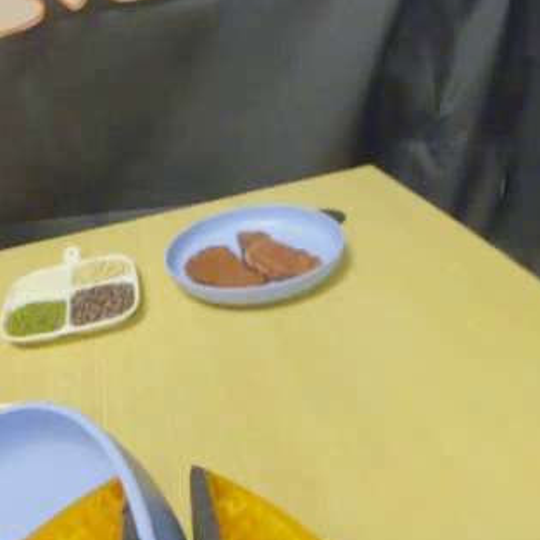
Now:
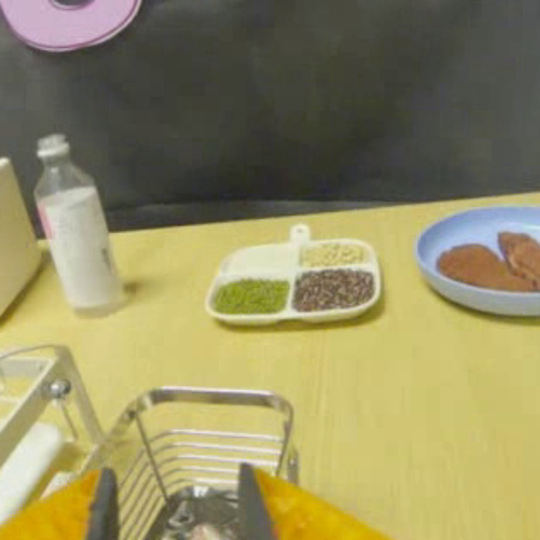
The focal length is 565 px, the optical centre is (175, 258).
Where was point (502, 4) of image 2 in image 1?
[242, 22]
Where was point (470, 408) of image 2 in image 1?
[219, 387]
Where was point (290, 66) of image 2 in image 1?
[46, 100]
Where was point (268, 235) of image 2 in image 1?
[45, 259]
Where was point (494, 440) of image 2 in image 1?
[241, 410]
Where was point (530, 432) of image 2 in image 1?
[269, 400]
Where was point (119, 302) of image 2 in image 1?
out of view
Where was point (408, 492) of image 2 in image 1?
[180, 458]
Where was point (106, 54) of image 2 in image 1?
out of view
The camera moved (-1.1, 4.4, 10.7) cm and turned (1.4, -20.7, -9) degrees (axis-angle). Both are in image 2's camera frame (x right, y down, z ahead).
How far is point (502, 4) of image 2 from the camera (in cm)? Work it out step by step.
In image 1: (242, 22)
Lens distortion: too large to triangulate
Estimated depth ≈ 58.3 cm
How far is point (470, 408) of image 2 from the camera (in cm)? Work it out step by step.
In image 1: (219, 387)
Lens distortion: too large to triangulate
Estimated depth ≈ 31.4 cm
